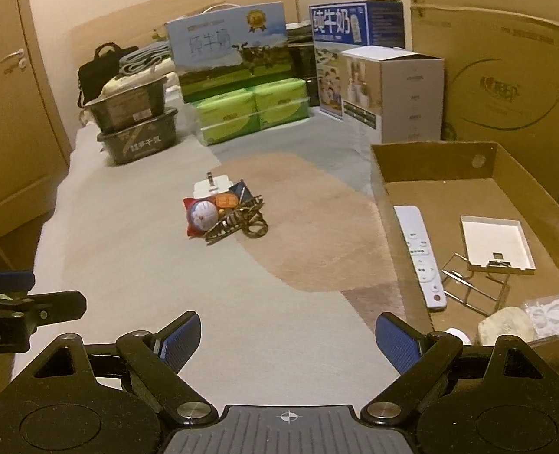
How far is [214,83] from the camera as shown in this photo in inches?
26.80

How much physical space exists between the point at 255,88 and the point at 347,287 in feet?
1.815

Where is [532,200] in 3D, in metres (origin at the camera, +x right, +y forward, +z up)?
(0.329, 0.328, 0.039)

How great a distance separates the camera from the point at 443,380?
70 mm

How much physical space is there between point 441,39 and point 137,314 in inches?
23.37

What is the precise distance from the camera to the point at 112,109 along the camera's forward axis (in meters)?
0.628

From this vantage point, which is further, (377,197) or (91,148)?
(91,148)

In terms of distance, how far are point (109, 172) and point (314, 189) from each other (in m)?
0.499

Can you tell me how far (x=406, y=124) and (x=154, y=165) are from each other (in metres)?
0.510

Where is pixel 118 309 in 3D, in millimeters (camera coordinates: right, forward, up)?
(-189, 338, -95)

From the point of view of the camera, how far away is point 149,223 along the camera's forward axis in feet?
1.555

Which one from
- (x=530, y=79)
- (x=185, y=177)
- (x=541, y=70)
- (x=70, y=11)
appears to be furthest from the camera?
(x=70, y=11)

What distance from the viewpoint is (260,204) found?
0.464 meters

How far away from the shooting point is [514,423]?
0.042m

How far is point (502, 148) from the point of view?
1.284 feet

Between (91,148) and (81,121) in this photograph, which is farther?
(81,121)

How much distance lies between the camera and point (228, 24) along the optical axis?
617 mm
